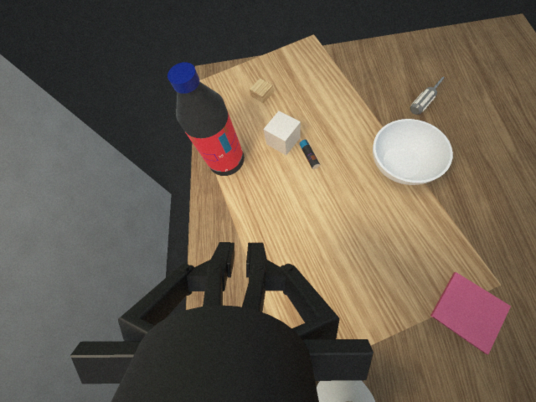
Q: Which is nearer to the fingertips of the gripper, the bottle near 343,391 or the screwdriver near 425,99?
A: bottle
Q: Determine how far the end effector tips are from the tile near 471,312. Give it in centimeters. Digits only.
A: 31.9
Q: Should the hand be moved left or right to match up with the block near 261,90?
A: right
Q: Along the approach direction, how far must the gripper still advance to reach the cube near 282,132? Give it in centimeters. Digits only.
A: 26.2
Q: is the gripper right of the bowl near 411,152
Write 1 for yes and 0 for no.
A: 0
Q: Compute the depth of the bowl near 411,152 in camera coordinates. Give it in centimeters. Digits only.
A: 38.9
